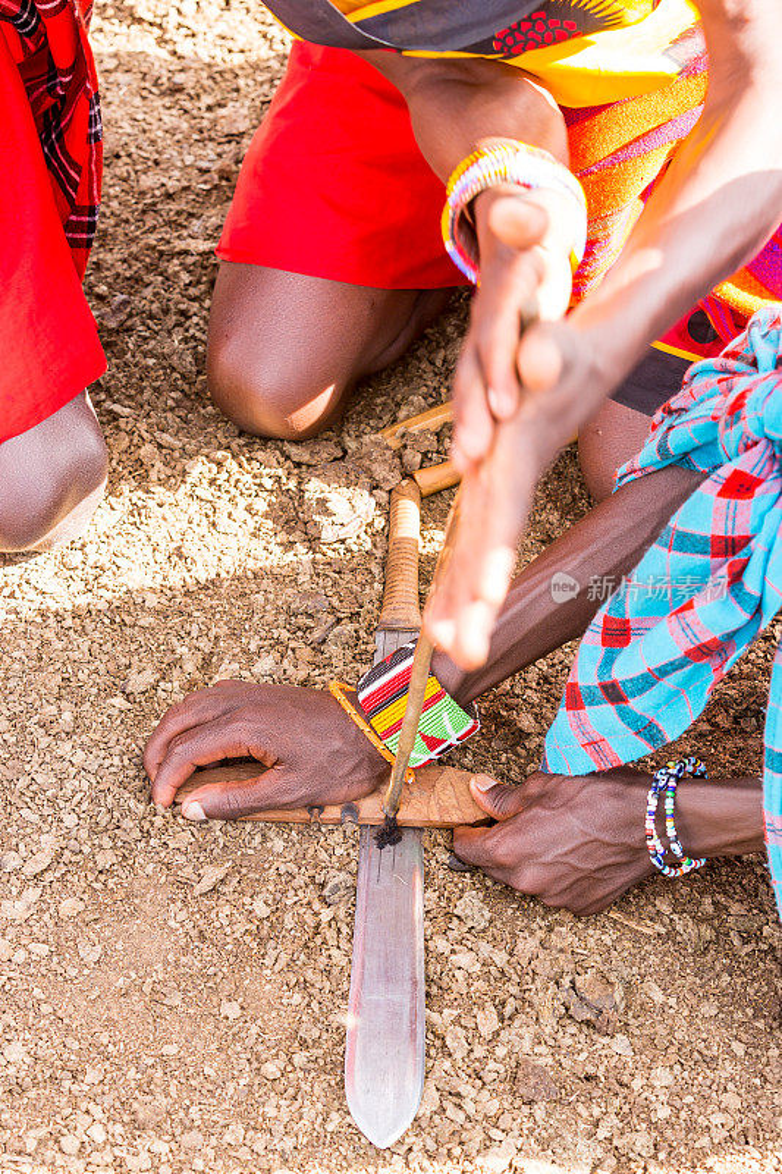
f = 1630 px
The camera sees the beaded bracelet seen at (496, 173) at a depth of 36.7 inches.
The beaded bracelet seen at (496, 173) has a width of 3.1 inches.
